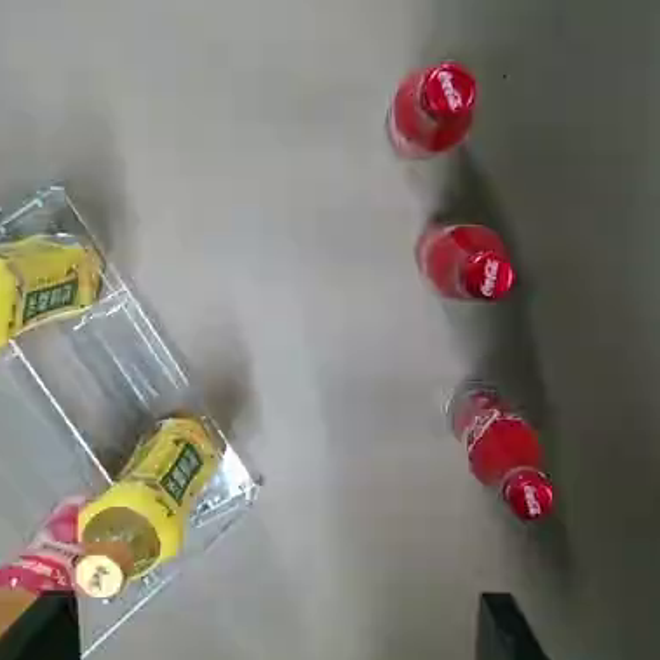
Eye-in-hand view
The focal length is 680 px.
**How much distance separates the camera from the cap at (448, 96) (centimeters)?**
Approximately 37.5 centimeters.

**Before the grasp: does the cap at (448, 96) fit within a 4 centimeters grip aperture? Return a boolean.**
True

